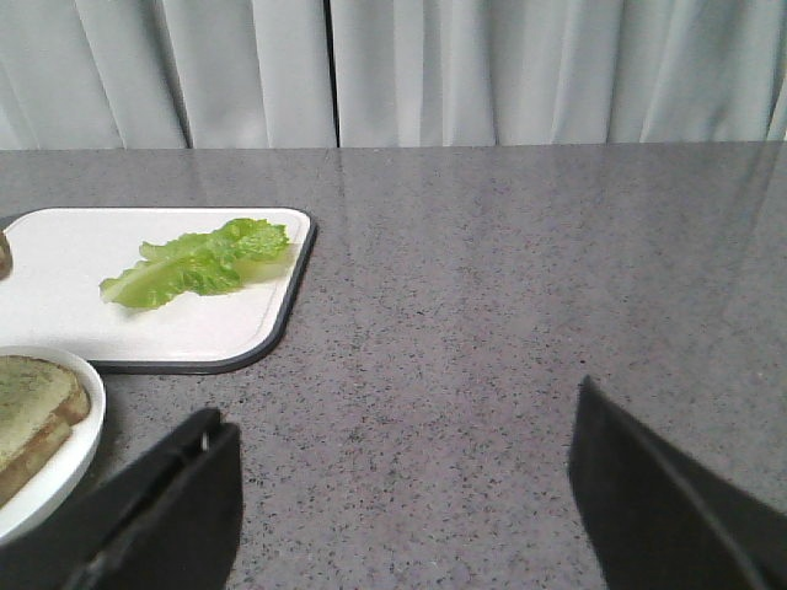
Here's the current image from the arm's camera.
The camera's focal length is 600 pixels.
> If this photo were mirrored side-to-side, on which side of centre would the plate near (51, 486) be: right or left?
right
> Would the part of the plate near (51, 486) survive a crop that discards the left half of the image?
no
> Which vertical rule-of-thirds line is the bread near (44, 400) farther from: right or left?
right
